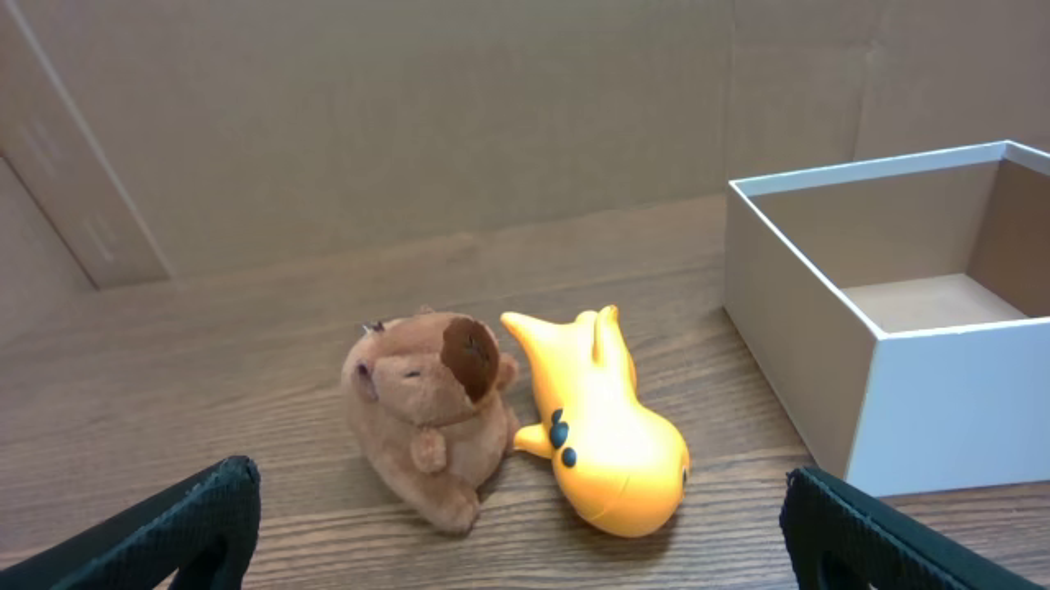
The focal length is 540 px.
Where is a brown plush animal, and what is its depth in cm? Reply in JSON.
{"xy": [429, 374], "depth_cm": 24.5}
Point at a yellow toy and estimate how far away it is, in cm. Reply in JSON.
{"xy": [611, 443], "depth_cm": 23.8}
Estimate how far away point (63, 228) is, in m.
0.61
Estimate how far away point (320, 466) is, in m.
0.33
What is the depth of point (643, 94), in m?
0.54
